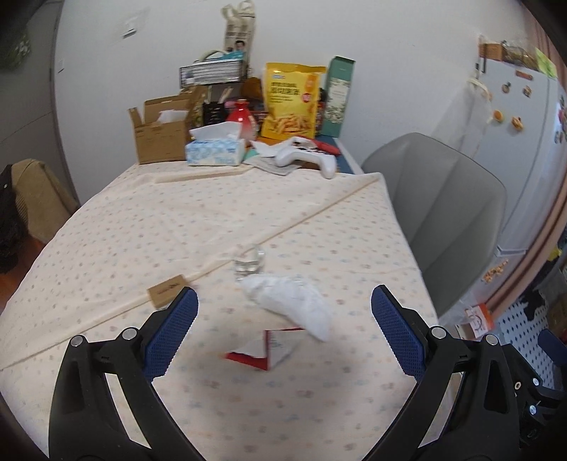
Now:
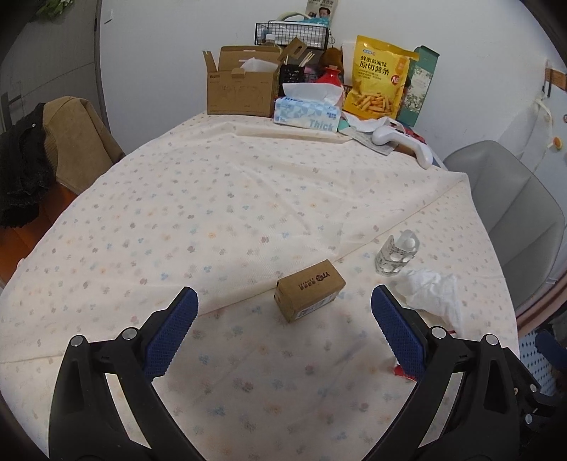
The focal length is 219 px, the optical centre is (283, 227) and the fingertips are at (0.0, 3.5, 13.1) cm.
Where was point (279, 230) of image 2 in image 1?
[167, 257]
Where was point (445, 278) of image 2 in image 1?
[288, 281]
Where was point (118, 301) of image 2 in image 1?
[73, 313]
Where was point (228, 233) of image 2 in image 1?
[134, 263]
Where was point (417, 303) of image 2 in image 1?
[264, 305]
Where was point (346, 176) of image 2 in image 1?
[229, 205]
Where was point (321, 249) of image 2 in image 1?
[190, 268]
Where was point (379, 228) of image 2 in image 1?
[244, 246]
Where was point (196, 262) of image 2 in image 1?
[114, 284]
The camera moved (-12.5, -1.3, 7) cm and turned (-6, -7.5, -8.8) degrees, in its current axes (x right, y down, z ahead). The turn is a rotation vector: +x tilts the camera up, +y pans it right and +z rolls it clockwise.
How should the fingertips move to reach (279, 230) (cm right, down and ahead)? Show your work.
Match in image 1: (167, 257)
Lens distortion: too large to triangulate
Estimated depth ≈ 22.5 cm
Right of the camera = (x - centre x) × depth / focal length = (279 - 283) × 22.5 / 219 = -0.4 cm
Down from the camera = (y - centre y) × depth / focal length = (230 - 227) × 22.5 / 219 = 0.3 cm
Offset = (right, down, depth) - fingertips = (-0.4, 0.3, 22.5) - (0.0, 3.5, 13.1) = (-0.4, -3.2, 9.4) cm
Would closing now pinch that exact spot? no
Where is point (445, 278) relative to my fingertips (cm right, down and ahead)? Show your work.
Match in image 1: (288, 281)
Lens distortion: too large to triangulate
Estimated depth ≈ 14.5 cm
Right of the camera ≈ 13.9 cm
Down from the camera ≈ 4.4 cm
Offset = (right, down, depth) - fingertips = (13.9, 4.4, 14.5) - (0.0, 3.5, 13.1) = (13.9, 0.9, 1.4) cm
Would closing now pinch that exact spot? no
